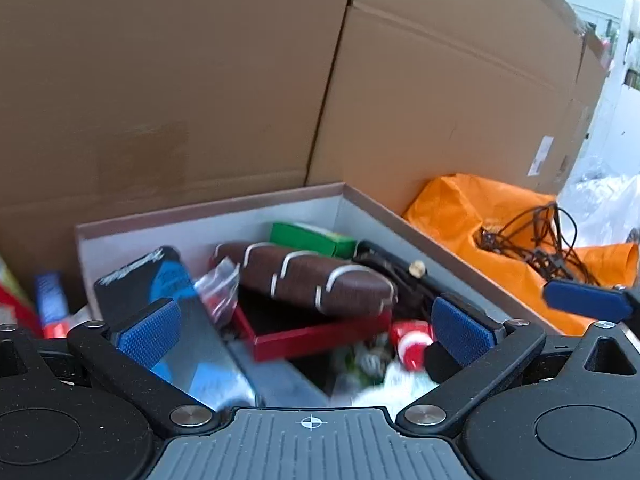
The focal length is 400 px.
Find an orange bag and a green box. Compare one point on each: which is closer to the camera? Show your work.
Orange bag: at (453, 207), depth ≈ 46.1 cm
Green box: at (299, 236), depth ≈ 33.5 cm
Depths: 33.5 < 46.1
Closer to the camera: green box
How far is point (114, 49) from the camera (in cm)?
21.8
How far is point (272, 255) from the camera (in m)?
0.279
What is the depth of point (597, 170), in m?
1.249
